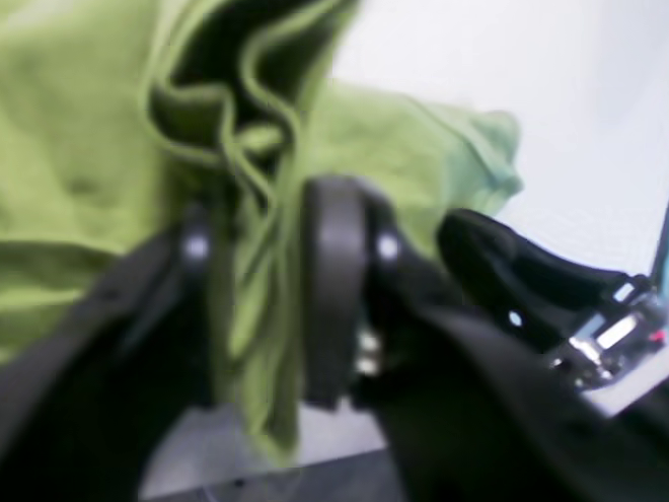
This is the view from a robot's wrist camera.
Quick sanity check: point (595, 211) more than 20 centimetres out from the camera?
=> yes
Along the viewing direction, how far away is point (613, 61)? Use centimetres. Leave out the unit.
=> 41.7
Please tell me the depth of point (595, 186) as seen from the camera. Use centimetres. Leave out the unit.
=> 42.6
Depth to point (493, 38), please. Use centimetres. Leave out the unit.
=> 33.6
